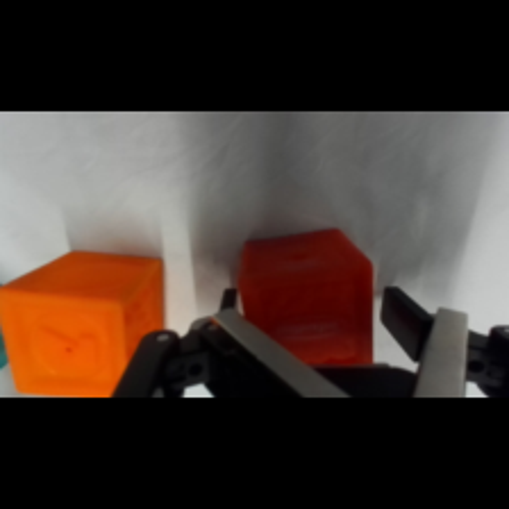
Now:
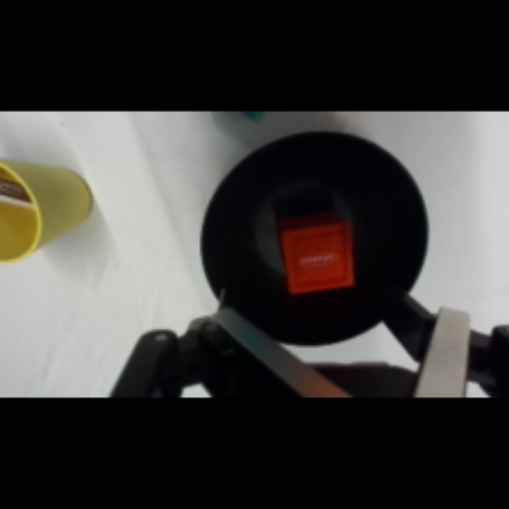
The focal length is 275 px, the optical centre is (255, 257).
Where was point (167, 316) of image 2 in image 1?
out of view
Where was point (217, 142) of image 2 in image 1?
out of view
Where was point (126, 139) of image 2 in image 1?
out of view
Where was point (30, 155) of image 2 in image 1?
out of view
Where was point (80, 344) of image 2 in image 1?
out of view
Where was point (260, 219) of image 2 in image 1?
out of view
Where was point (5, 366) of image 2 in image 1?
out of view
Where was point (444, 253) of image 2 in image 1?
out of view
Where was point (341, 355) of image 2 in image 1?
out of view
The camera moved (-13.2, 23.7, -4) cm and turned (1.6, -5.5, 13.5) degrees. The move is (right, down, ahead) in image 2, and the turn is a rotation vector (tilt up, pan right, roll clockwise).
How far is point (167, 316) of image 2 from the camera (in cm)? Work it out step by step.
In image 1: out of view, so can't triangulate
Estimated depth ≈ 30.4 cm
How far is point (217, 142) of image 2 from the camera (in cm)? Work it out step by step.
In image 1: out of view, so can't triangulate
Estimated depth ≈ 24.6 cm
